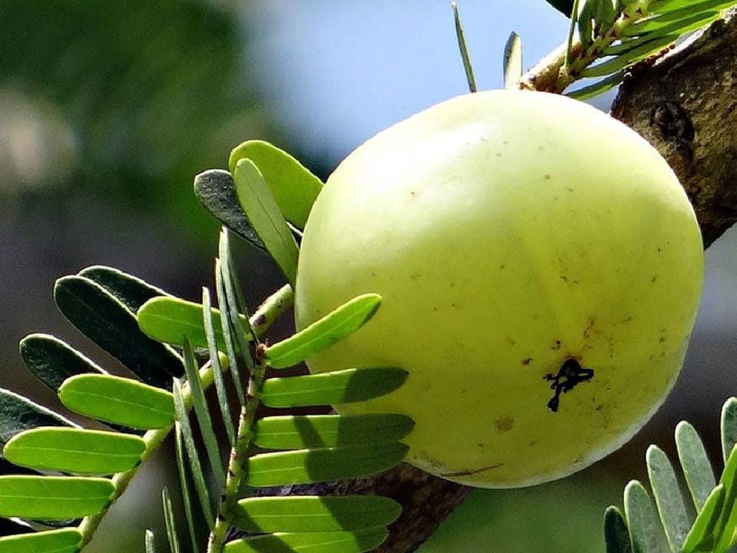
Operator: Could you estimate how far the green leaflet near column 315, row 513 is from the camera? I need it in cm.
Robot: 11.9 centimeters.
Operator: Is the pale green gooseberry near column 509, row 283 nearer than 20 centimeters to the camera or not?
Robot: Yes.
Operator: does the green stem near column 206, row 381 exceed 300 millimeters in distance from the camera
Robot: No.
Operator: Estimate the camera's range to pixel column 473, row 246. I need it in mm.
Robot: 110 millimeters.
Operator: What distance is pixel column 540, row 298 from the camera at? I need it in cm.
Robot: 11.0 centimeters.
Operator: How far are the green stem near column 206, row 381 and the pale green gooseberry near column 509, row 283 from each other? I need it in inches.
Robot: 1.2 inches.
